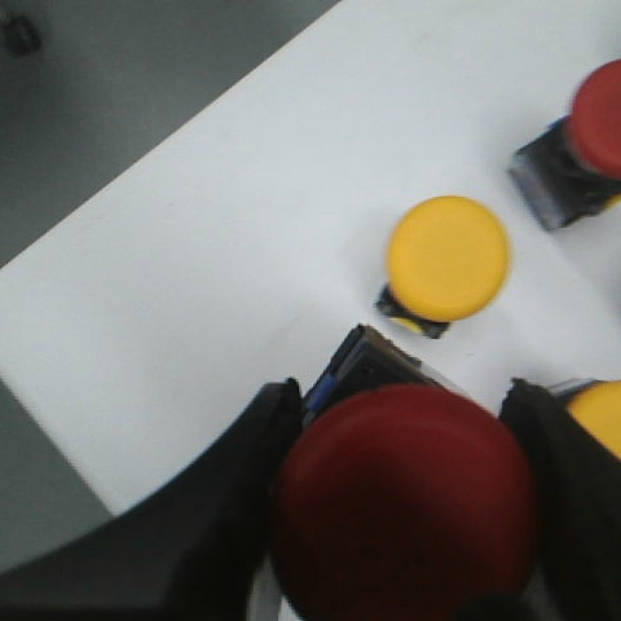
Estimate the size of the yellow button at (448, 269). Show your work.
Actual size ≈ 3.7 cm
Edge pixels: (448, 197), (448, 321)
Size in the image = 321 − 197 = 124 px
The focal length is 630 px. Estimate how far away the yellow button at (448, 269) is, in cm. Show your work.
Depth = focal length × actual size / size in the image = 630 × 3.7 / 124 = 18.8 cm
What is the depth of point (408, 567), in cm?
9.0
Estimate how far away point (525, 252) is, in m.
0.268
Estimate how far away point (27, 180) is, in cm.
99.7
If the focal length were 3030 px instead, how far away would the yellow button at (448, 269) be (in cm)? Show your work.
Depth = focal length × actual size / size in the image = 3030 × 3.7 / 124 = 90.4 cm
